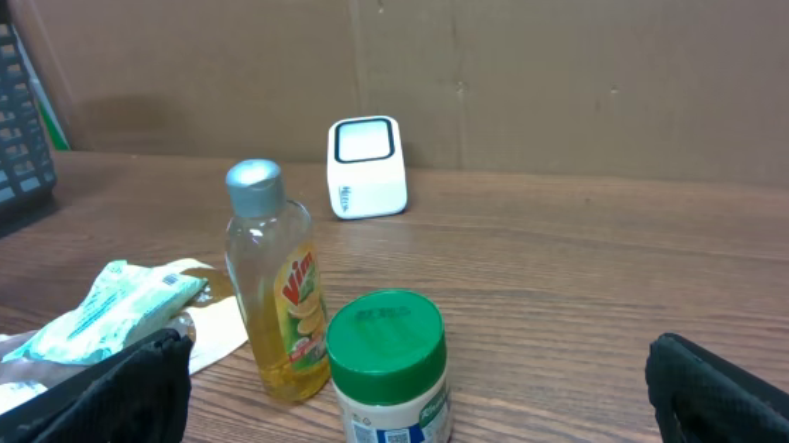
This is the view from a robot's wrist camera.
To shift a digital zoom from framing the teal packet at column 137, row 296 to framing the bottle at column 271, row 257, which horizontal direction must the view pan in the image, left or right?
right
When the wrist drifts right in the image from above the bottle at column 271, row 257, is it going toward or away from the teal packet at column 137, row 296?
away from
